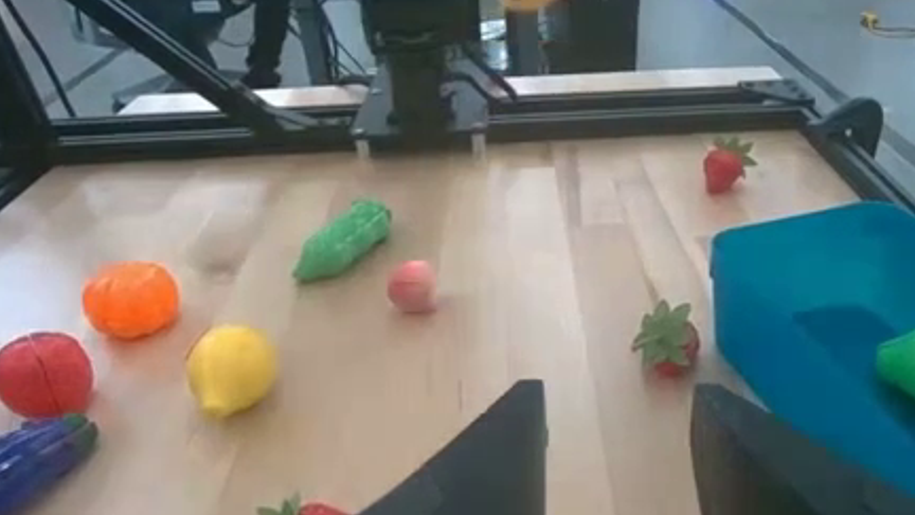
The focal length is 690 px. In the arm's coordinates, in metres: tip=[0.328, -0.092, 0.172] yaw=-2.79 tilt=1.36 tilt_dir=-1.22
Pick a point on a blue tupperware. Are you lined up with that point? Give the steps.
Blue tupperware: at (839, 276)
Going straight down, the gripper lands: below the image
Offset right in the image ≈ 0.166 m
Offset up in the image ≈ 0.294 m
Image right, in the arm's axes = (cos(yaw), sin(yaw)) = (cos(-2.79), sin(-2.79)) = (-0.939, -0.344)
Image up, in the arm's axes = (-sin(yaw), cos(yaw)) = (0.344, -0.939)
Move = offset right × image right + offset up × image up = 0.166 × (-0.939, -0.344) + 0.294 × (0.344, -0.939) = (-0.055, -0.333) m
Target = tip + move = (0.328, -0.092) + (-0.055, -0.333) = (0.273, -0.425) m
Length of the move = √((-0.055)² + (-0.333)²) = 0.338 m
Lined up (within 0.02 m)? 0.338 ≥ 0.02, so no
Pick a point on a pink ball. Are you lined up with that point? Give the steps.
Pink ball: at (411, 289)
Going straight down, the gripper lands: below the image
Offset right in the image ≈ -0.101 m
Offset up in the image ≈ 0.291 m
Image right, in the arm's axes = (cos(yaw), sin(yaw)) = (cos(-2.79), sin(-2.79)) = (-0.939, -0.344)
Image up, in the arm's axes = (-sin(yaw), cos(yaw)) = (0.344, -0.939)
Move = offset right × image right + offset up × image up = -0.101 × (-0.939, -0.344) + 0.291 × (0.344, -0.939) = (0.195, -0.239) m
Target = tip + move = (0.328, -0.092) + (0.195, -0.239) = (0.523, -0.331) m
Length of the move = √(0.195² + (-0.239)²) = 0.308 m
Lined up (within 0.02 m)? 0.308 ≥ 0.02, so no
